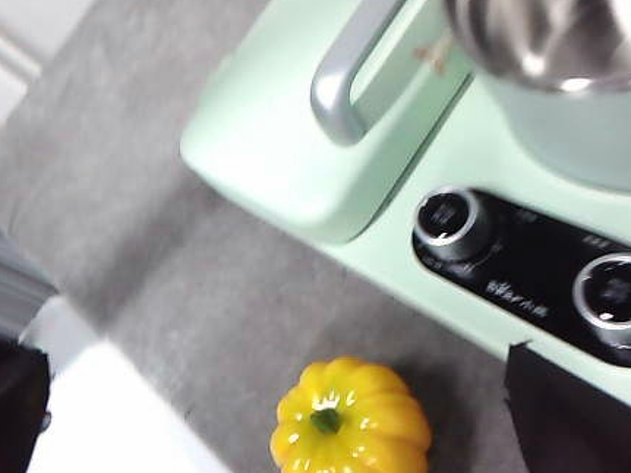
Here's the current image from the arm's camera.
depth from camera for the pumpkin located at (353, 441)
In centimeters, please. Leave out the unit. 32.3
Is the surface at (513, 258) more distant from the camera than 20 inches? no
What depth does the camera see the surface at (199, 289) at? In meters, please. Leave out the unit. 0.500
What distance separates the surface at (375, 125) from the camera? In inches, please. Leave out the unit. 14.1
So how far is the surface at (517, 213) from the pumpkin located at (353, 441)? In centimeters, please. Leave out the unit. 13.5
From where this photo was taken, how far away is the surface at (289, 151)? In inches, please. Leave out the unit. 15.1
